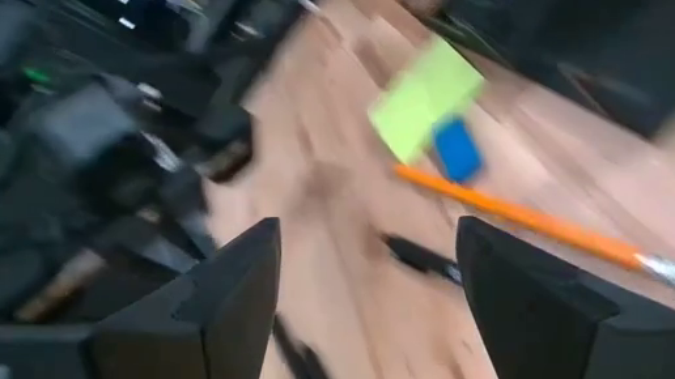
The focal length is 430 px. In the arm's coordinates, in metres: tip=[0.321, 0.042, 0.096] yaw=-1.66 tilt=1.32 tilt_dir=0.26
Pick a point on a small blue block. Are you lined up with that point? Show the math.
Small blue block: pixel (455, 147)
Where the gripper would land if it went straight down: (596, 337)
Offset right in the picture ~ -0.026 m
Offset up in the picture ~ 0.116 m
Picture right, in the arm's axes = (cos(yaw), sin(yaw)) = (cos(-1.66), sin(-1.66)) = (-0.089, -0.996)
Picture up, in the arm's axes = (-sin(yaw), cos(yaw)) = (0.996, -0.089)
Move = offset right * picture right + offset up * picture up = -0.026 * (-0.089, -0.996) + 0.116 * (0.996, -0.089) = (0.118, 0.016) m
Goal = tip + move = (0.321, 0.042) + (0.118, 0.016) = (0.439, 0.058) m
Distance to move = sqrt(0.118**2 + 0.016**2) = 0.119 m
Lined up (within 0.02 m)? 0.119 >= 0.02, so no
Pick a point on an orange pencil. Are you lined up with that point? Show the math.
Orange pencil: pixel (605, 246)
Where the gripper would land if it went straight down: (596, 337)
Offset right in the picture ~ 0.019 m
Offset up in the picture ~ 0.028 m
Picture right, in the arm's axes = (cos(yaw), sin(yaw)) = (cos(-1.66), sin(-1.66)) = (-0.089, -0.996)
Picture up, in the arm's axes = (-sin(yaw), cos(yaw)) = (0.996, -0.089)
Move = offset right * picture right + offset up * picture up = 0.019 * (-0.089, -0.996) + 0.028 * (0.996, -0.089) = (0.026, -0.021) m
Goal = tip + move = (0.321, 0.042) + (0.026, -0.021) = (0.347, 0.021) m
Distance to move = sqrt(0.026**2 + (-0.021)**2) = 0.033 m
Lined up (within 0.02 m)? 0.033 >= 0.02, so no
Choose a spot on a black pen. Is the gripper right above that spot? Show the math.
Black pen: pixel (410, 252)
Where the gripper would land if it went straight down: (596, 337)
Offset right in the picture ~ -0.074 m
Offset up in the picture ~ 0.070 m
Picture right, in the arm's axes = (cos(yaw), sin(yaw)) = (cos(-1.66), sin(-1.66)) = (-0.089, -0.996)
Picture up, in the arm's axes = (-sin(yaw), cos(yaw)) = (0.996, -0.089)
Move = offset right * picture right + offset up * picture up = -0.074 * (-0.089, -0.996) + 0.070 * (0.996, -0.089) = (0.076, 0.067) m
Goal = tip + move = (0.321, 0.042) + (0.076, 0.067) = (0.397, 0.109) m
Distance to move = sqrt(0.076**2 + 0.067**2) = 0.101 m
Lined up (within 0.02 m)? 0.101 >= 0.02, so no
